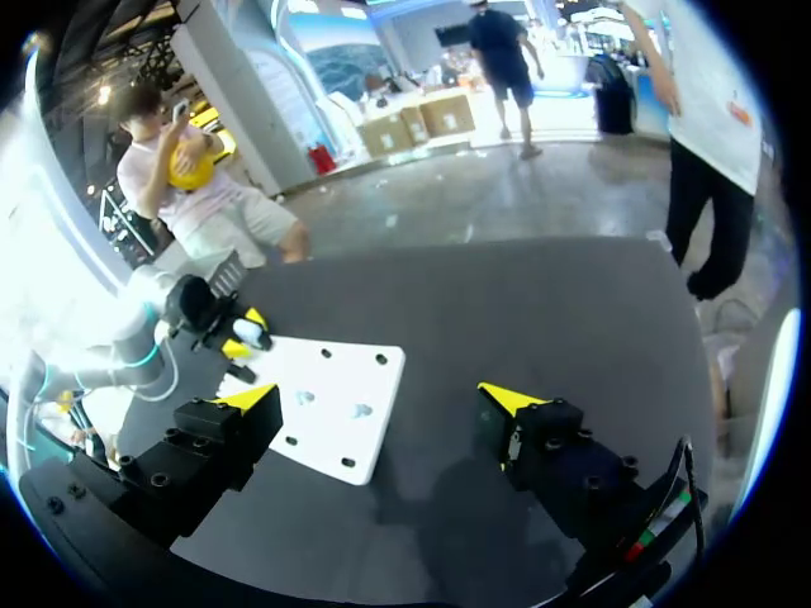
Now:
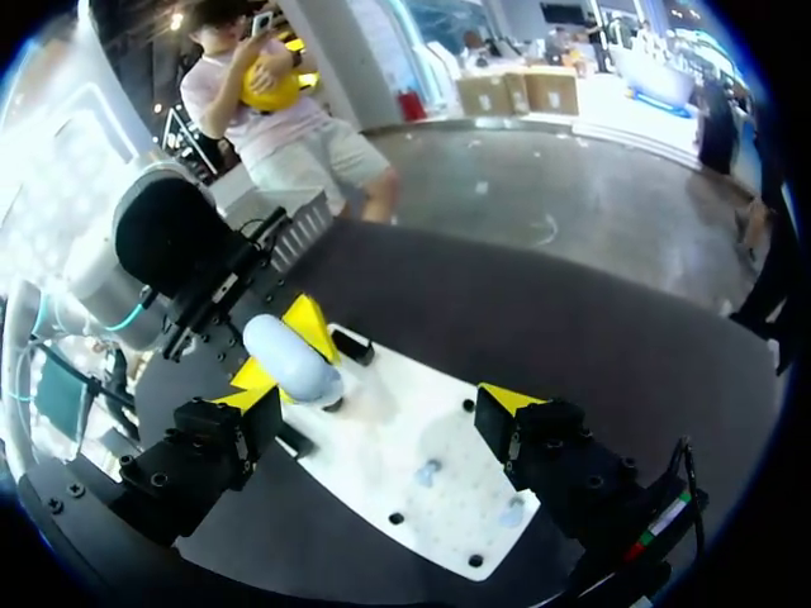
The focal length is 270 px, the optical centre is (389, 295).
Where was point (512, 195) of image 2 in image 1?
[419, 221]
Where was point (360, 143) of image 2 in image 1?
[269, 206]
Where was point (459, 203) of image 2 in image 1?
[372, 240]
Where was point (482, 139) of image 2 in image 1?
[388, 177]
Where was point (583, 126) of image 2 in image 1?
[480, 138]
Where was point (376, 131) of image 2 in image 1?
[294, 189]
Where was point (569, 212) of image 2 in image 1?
[473, 220]
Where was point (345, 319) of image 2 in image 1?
hidden
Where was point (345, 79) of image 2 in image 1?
[258, 144]
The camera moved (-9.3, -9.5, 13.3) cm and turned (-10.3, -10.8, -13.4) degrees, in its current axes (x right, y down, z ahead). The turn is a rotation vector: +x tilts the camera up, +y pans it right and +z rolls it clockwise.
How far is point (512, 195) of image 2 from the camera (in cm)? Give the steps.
In image 1: (419, 221)
Lens distortion: too large to triangulate
Depth by eye: about 148.2 cm
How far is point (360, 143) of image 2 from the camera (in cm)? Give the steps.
In image 1: (269, 206)
Lens distortion: too large to triangulate
Depth by eye: about 88.6 cm
